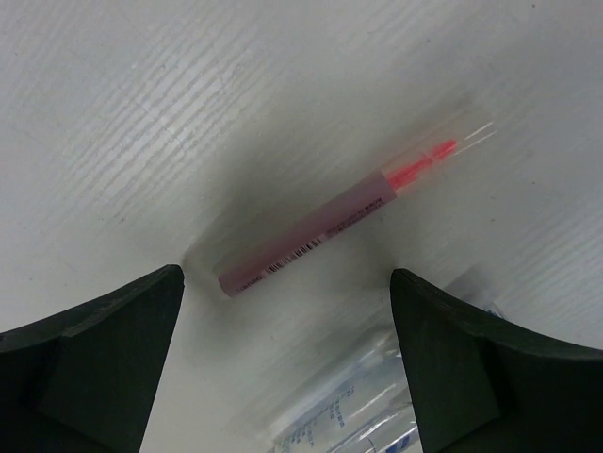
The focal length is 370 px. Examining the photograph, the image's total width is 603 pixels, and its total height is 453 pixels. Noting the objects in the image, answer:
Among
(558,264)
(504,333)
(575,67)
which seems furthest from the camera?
(558,264)

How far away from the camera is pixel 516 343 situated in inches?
2.91

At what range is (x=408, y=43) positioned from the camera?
119 mm

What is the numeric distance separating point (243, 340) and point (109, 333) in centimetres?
7.9

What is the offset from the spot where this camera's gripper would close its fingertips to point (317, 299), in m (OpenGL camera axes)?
(0.014, -0.011, -0.006)

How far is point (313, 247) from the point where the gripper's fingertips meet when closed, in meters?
0.016

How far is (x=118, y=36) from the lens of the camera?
0.403ft

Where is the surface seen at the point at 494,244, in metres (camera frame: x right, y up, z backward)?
(0.077, -0.005, -0.143)

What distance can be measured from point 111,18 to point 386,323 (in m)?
0.153

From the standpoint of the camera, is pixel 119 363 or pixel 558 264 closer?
pixel 119 363

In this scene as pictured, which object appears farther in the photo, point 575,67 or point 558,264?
point 558,264

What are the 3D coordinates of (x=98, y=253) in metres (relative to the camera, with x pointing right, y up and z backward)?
(-0.083, -0.009, -0.152)

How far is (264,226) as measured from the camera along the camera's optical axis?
0.475ft

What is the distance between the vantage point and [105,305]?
0.099m

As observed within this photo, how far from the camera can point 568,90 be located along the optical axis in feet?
0.400

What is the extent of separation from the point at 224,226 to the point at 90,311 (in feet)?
0.202

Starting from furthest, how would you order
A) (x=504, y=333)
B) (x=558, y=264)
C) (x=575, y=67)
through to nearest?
1. (x=558, y=264)
2. (x=575, y=67)
3. (x=504, y=333)

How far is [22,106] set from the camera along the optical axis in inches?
5.22

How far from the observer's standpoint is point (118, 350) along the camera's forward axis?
97mm

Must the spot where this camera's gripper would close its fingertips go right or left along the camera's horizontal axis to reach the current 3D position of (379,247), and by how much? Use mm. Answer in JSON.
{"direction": "right", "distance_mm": 38}

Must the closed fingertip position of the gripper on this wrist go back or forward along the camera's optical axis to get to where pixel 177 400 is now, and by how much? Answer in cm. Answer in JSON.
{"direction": "forward", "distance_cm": 3.0}

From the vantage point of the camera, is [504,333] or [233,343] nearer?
[504,333]

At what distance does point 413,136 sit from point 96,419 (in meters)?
0.126

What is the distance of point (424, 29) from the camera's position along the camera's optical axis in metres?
0.118

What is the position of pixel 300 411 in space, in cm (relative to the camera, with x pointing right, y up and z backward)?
(0.1, -8.7, -17.8)

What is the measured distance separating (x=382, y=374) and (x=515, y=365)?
0.366ft

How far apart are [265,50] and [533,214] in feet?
0.376
